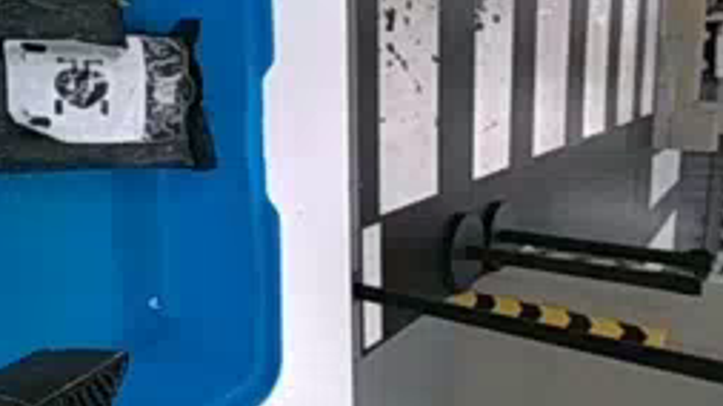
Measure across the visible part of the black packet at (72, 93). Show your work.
True size ≈ 6.1 cm
Edge pixels: (68, 43), (80, 168)
Size in pixels = √((80 − 68)² + (168 − 43)²) = 126 px
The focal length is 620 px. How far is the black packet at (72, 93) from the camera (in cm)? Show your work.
Distance from the camera = focal length × true size / size in pixels = 620 × 6.1 / 126 = 30.0 cm
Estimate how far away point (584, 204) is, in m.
4.153
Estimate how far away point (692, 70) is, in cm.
654.9
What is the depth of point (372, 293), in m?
1.858
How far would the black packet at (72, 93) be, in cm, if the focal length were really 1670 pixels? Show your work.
Distance from the camera = focal length × true size / size in pixels = 1670 × 6.1 / 126 = 80.8 cm
